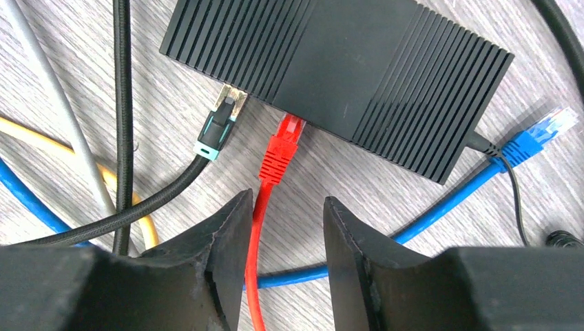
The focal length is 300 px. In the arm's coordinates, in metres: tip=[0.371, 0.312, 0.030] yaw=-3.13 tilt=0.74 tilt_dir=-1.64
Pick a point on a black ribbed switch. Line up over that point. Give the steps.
Black ribbed switch: at (337, 69)
Going straight down, the gripper lands at: (286, 193)
Gap right in the image: about 0.021 m
Gap up in the image: about 0.062 m
Image right, in the arm's axes = (cos(yaw), sin(yaw)) = (cos(-3.13), sin(-3.13)) = (-1.000, -0.012)
Image up, in the arm's axes = (-sin(yaw), cos(yaw)) = (0.012, -1.000)
Move = gap right * image right + gap up * image up = 0.021 * (-1.000, -0.012) + 0.062 * (0.012, -1.000) = (-0.020, -0.062) m
Goal = tip + move = (0.371, 0.312) + (-0.020, -0.062) = (0.351, 0.250) m
Length of the move = sqrt((-0.020)^2 + (-0.062)^2) = 0.065 m
Lined up before the move (within 0.02 m)? 0.065 >= 0.02, so no
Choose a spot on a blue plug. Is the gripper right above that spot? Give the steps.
Blue plug: at (544, 132)
Going straight down, the gripper lands at: (286, 193)
Gap right in the image: about 0.141 m
Gap up in the image: about 0.035 m
Image right, in the arm's axes = (cos(yaw), sin(yaw)) = (cos(-3.13), sin(-3.13)) = (-1.000, -0.012)
Image up, in the arm's axes = (-sin(yaw), cos(yaw)) = (0.012, -1.000)
Move = gap right * image right + gap up * image up = 0.141 * (-1.000, -0.012) + 0.035 * (0.012, -1.000) = (-0.141, -0.037) m
Goal = tip + move = (0.371, 0.312) + (-0.141, -0.037) = (0.230, 0.275) m
Length of the move = sqrt((-0.141)^2 + (-0.037)^2) = 0.146 m
Lined up (within 0.02 m)? 0.146 >= 0.02, so no
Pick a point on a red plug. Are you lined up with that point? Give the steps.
Red plug: at (282, 147)
Going straight down, the gripper lands at: (286, 193)
Gap right in the image: about -0.003 m
Gap up in the image: about 0.027 m
Image right, in the arm's axes = (cos(yaw), sin(yaw)) = (cos(-3.13), sin(-3.13)) = (-1.000, -0.012)
Image up, in the arm's axes = (-sin(yaw), cos(yaw)) = (0.012, -1.000)
Move = gap right * image right + gap up * image up = -0.003 * (-1.000, -0.012) + 0.027 * (0.012, -1.000) = (0.003, -0.027) m
Goal = tip + move = (0.371, 0.312) + (0.003, -0.027) = (0.374, 0.285) m
Length of the move = sqrt(0.003^2 + (-0.027)^2) = 0.027 m
Lined up (within 0.02 m)? 0.027 >= 0.02, so no
